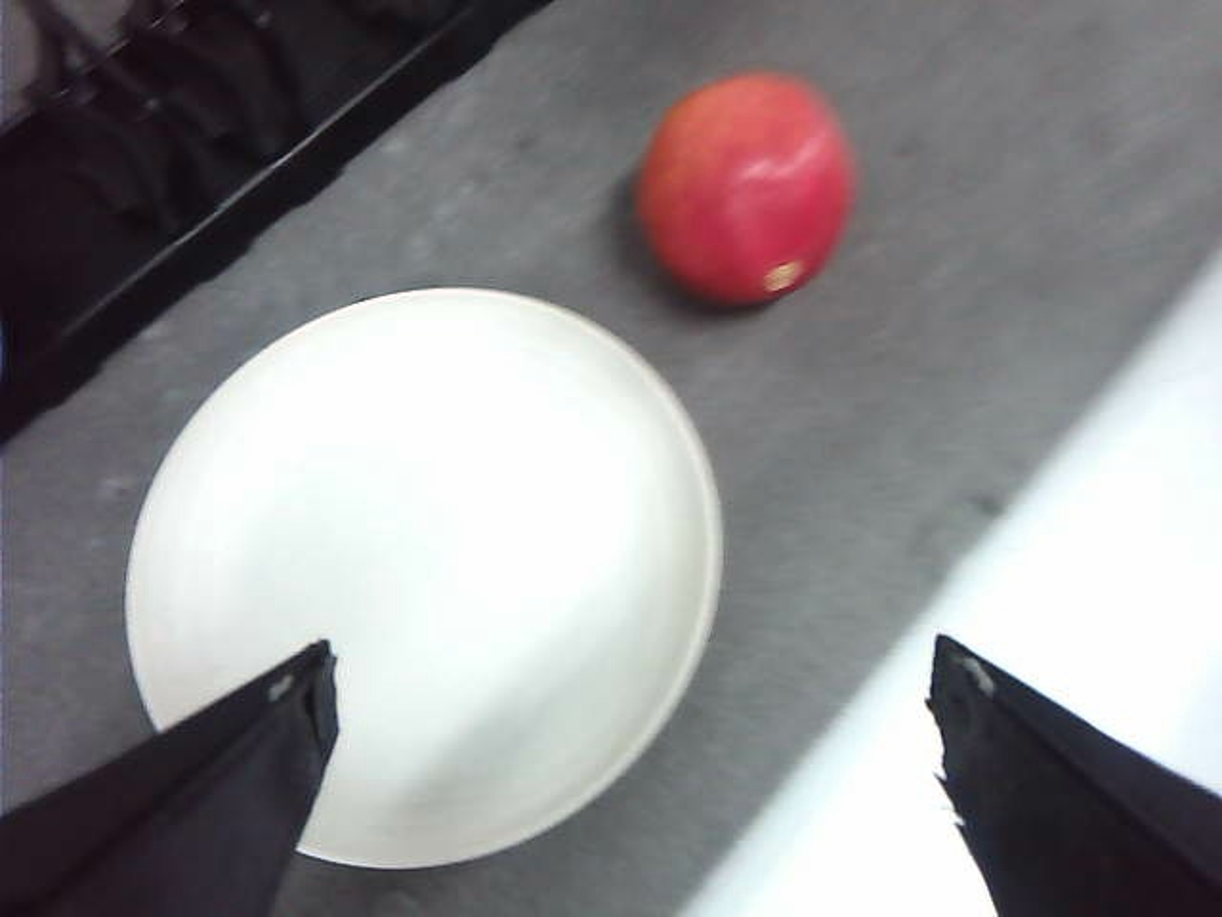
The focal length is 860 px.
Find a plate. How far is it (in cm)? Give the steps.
Pixel: (430, 562)
Edge pixels: (218, 388), (642, 750)
Size in the image = sqrt((642 - 218)^2 + (750 - 388)^2) = 558 px
Physical size: about 20.4 cm
Distance = focal length * physical size / size in the image = 860 * 20.4 / 558 = 31.4 cm
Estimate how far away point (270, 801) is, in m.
0.103
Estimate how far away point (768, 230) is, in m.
0.307
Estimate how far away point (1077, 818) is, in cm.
8.9
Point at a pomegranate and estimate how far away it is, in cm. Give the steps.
Pixel: (745, 188)
Edge pixels: (645, 240), (847, 139)
Size in the image = sqrt((847 - 645)^2 + (240 - 139)^2) = 226 px
Physical size: about 8.2 cm
Distance = focal length * physical size / size in the image = 860 * 8.2 / 226 = 31.2 cm
